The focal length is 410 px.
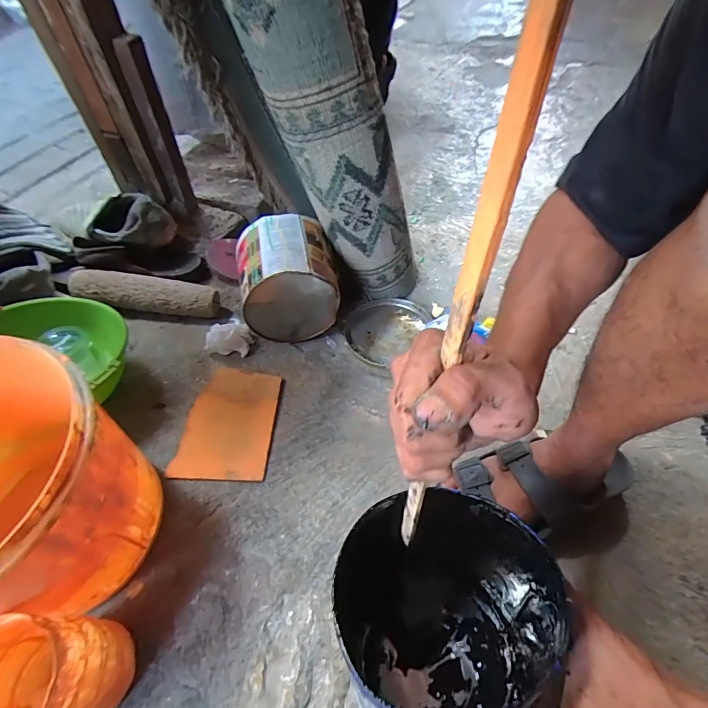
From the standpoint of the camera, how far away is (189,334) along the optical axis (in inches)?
26.97

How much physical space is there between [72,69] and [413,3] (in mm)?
1794

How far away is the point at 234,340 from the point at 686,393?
1.787ft

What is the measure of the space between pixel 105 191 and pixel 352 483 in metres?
0.97

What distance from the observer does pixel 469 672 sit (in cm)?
35.8

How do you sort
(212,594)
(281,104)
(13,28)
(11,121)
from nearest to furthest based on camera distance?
(212,594), (281,104), (11,121), (13,28)

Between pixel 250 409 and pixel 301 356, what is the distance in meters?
0.13

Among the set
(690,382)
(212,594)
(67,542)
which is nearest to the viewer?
(690,382)

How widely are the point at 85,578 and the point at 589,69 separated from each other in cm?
169.9

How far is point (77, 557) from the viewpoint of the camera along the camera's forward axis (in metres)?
0.33

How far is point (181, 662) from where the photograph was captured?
384 mm

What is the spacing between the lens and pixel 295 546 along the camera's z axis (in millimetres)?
447

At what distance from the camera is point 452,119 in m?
1.17

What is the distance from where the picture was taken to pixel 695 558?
0.45 meters

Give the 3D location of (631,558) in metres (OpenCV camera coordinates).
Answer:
(0.305, 0.224, 0.454)

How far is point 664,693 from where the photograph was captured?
24.7cm

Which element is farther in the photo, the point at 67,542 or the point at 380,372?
the point at 380,372

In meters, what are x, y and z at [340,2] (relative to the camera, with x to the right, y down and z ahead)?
(-0.014, -0.375, 0.440)

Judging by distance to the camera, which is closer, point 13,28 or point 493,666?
point 493,666

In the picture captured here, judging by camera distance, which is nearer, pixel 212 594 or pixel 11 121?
pixel 212 594

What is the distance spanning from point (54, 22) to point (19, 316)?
39.4 centimetres

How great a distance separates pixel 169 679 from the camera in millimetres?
376

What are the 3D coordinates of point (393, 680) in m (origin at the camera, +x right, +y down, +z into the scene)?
(0.034, 0.284, 0.359)
